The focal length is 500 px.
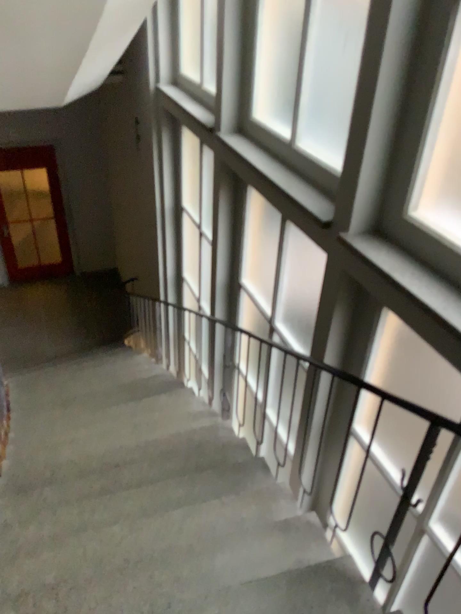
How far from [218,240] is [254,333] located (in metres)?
0.91

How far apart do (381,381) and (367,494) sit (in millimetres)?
595

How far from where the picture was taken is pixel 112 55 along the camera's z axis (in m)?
4.00

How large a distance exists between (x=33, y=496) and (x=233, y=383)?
147 cm

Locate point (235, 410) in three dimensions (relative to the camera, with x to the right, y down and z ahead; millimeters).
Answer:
(42, 799, 3650)

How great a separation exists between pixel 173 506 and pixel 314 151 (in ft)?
6.68

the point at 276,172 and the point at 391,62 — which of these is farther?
the point at 276,172

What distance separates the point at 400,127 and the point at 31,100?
3655 millimetres

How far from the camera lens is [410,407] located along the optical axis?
174cm

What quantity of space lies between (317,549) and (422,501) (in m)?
0.55

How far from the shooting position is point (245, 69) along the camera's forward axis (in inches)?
131

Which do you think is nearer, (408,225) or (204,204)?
(408,225)

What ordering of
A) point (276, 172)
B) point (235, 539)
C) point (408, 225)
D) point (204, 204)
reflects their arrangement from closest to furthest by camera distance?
1. point (408, 225)
2. point (235, 539)
3. point (276, 172)
4. point (204, 204)

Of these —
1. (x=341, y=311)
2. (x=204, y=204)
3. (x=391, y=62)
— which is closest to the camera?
(x=391, y=62)

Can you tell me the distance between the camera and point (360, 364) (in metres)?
2.67

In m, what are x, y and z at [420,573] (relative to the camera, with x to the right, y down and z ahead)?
(0.71, 1.01, 1.86)

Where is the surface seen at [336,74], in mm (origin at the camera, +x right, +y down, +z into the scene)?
(483, -1026, 2277)

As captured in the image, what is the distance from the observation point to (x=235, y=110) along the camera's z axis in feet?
11.4

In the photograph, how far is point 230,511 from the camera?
8.50 feet

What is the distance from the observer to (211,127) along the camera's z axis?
3.87m

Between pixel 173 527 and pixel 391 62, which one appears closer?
pixel 391 62

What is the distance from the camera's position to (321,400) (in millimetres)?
2643

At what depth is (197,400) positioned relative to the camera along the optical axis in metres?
4.47
